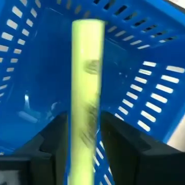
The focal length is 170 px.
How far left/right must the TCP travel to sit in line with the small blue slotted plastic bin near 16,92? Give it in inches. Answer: About 2.3 in left, I think.
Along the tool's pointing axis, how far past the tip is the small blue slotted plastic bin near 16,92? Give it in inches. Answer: About 1.5 in, forward only.
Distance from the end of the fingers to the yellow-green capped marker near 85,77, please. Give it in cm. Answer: Roughly 3.0 cm.
